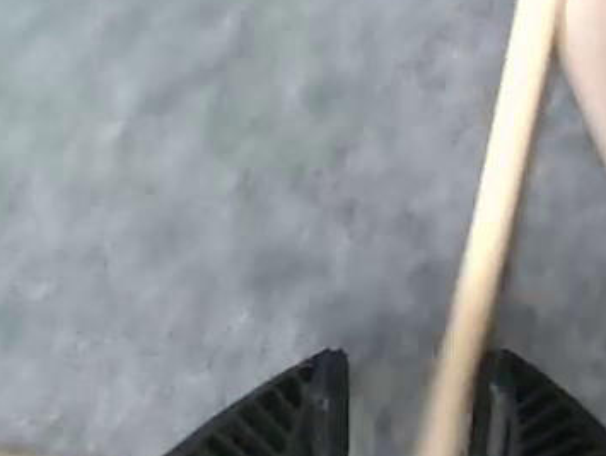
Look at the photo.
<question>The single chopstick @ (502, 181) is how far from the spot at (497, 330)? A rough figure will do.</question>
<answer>About 3 centimeters apart.</answer>
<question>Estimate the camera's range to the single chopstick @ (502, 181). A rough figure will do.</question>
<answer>Maybe 12 centimeters.</answer>
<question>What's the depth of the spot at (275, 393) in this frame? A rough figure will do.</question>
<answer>The spot at (275, 393) sits about 12 centimeters away.</answer>
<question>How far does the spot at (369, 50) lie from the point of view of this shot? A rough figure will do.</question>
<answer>The spot at (369, 50) sits about 12 centimeters away.</answer>
